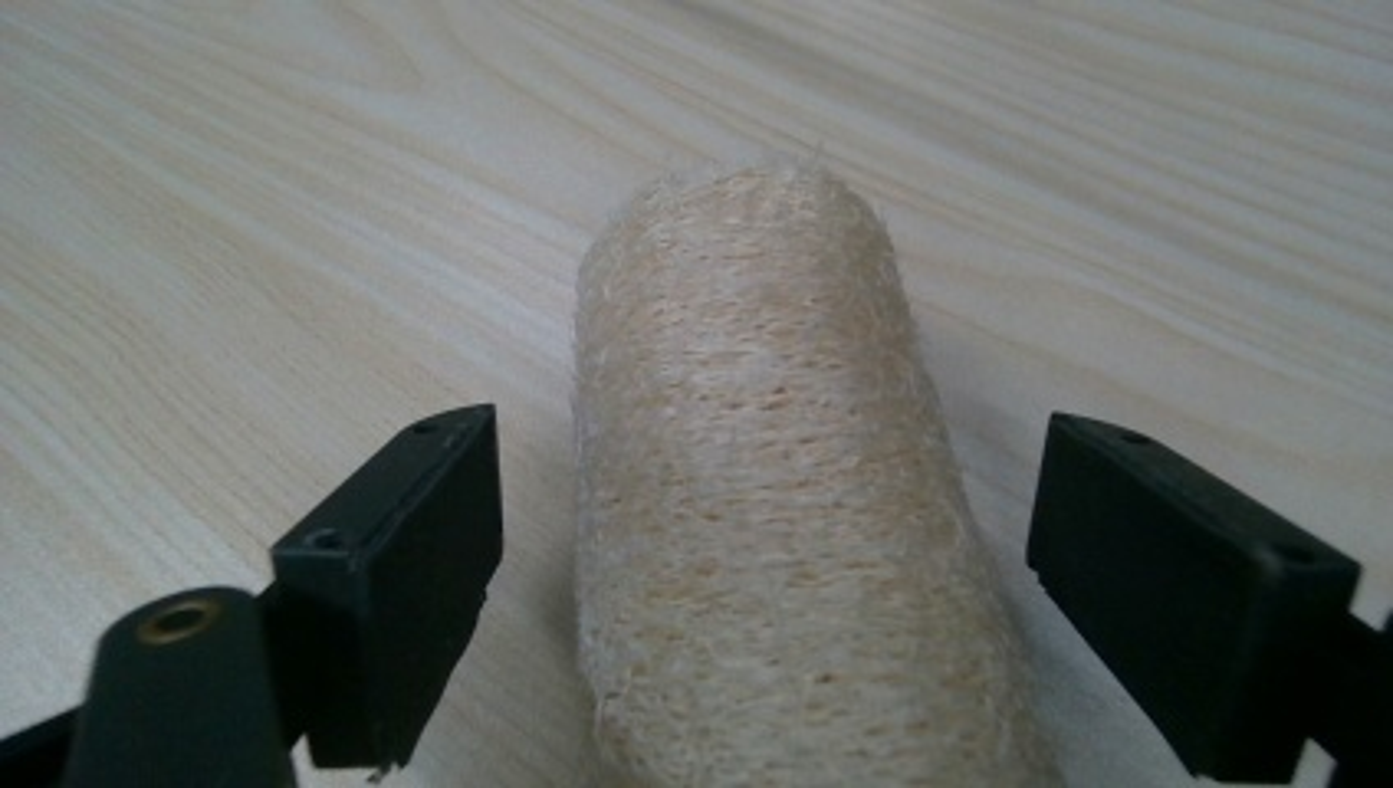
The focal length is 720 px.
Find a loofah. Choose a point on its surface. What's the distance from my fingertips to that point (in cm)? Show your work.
Where the fingertips would meet: at (751, 435), depth ≈ 11.2 cm
Loofah: at (799, 661), depth ≈ 6.1 cm
Ahead = object depth - fingertip depth = 6.1 - 11.2 = -5.1 cm
Right of the fingertips ≈ 0.0 cm
Down from the fingertips ≈ 1.6 cm
Straight-line distance = √(ahead² + right² + down²) = √((-5.1)² + 0.0² + 1.6²) = 5.3 cm
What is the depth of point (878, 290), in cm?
8.2
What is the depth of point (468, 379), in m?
0.127
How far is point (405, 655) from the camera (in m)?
0.067
